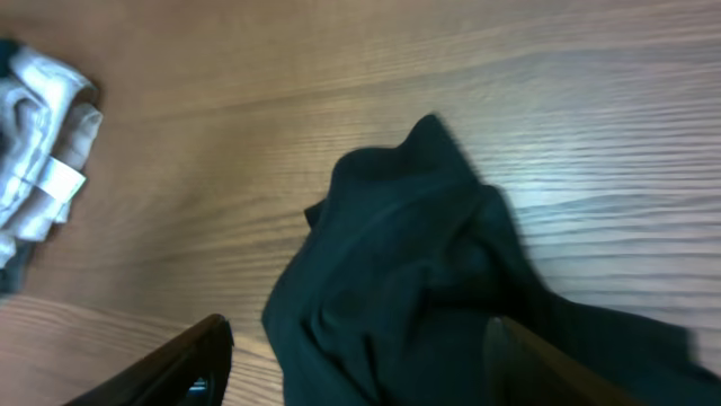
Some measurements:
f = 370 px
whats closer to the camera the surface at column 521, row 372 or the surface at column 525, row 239 The surface at column 521, row 372.
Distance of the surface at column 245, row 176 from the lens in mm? 339 mm.
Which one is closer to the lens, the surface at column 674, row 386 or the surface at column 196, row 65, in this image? The surface at column 674, row 386.
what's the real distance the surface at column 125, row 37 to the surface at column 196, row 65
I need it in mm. 137 mm.
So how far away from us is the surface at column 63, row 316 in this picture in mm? 410 mm.
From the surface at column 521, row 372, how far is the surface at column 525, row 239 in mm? 184 mm.
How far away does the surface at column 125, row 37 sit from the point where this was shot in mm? 443 mm.
